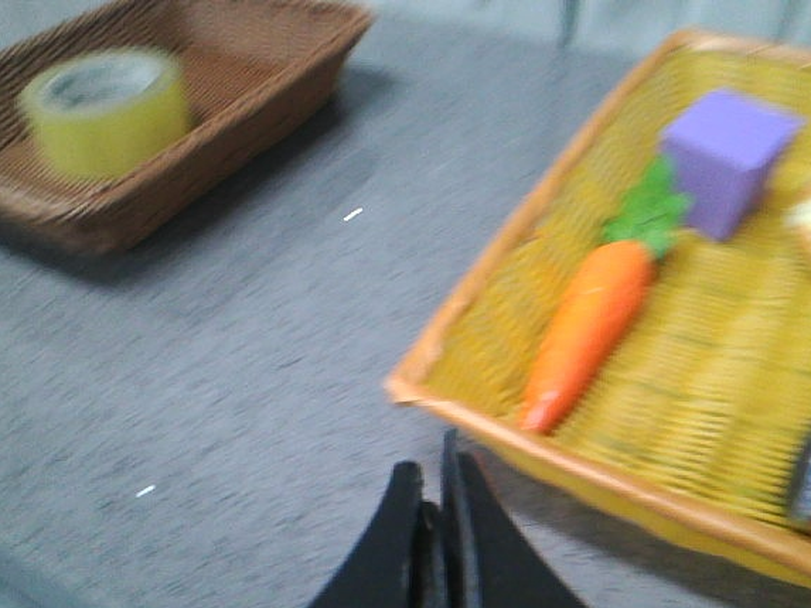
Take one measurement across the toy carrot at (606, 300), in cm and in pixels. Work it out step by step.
Physical size ~ 3.9 cm
Opposite edges: (572, 280), (634, 317)
Apparent size = sqrt((634 - 572)**2 + (317 - 280)**2) = 72 px
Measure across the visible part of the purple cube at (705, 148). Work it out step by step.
Physical size ~ 6.5 cm
Opposite edges: (668, 127), (763, 182)
Apparent size = sqrt((763 - 668)**2 + (182 - 127)**2) = 110 px
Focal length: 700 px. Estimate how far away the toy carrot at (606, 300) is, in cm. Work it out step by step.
Depth = focal length * physical size / apparent size = 700 * 3.9 / 72 = 37.9 cm
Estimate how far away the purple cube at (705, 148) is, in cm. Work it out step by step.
Depth = focal length * physical size / apparent size = 700 * 6.5 / 110 = 41.4 cm
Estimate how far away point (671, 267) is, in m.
0.439
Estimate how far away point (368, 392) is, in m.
0.383
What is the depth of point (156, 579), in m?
0.308
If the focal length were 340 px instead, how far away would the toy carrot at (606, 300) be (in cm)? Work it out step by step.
Depth = focal length * physical size / apparent size = 340 * 3.9 / 72 = 18.4 cm
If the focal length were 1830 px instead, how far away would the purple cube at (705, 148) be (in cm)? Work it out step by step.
Depth = focal length * physical size / apparent size = 1830 * 6.5 / 110 = 108.1 cm
